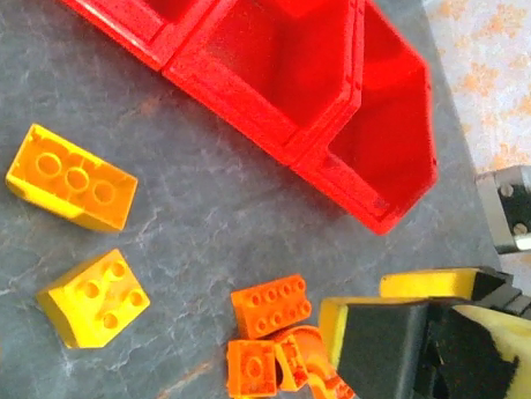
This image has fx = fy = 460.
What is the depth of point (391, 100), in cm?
45.5
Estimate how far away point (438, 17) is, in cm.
78.2
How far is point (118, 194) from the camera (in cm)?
24.7
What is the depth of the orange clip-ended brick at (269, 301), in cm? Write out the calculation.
True size ~ 3.0 cm
Endpoints: (265, 284), (278, 329)
Apparent size = sqrt((278 - 265)**2 + (329 - 284)**2) = 47 px
Distance = focal length * true size / apparent size = 460 * 3.0 / 47 = 29.4 cm
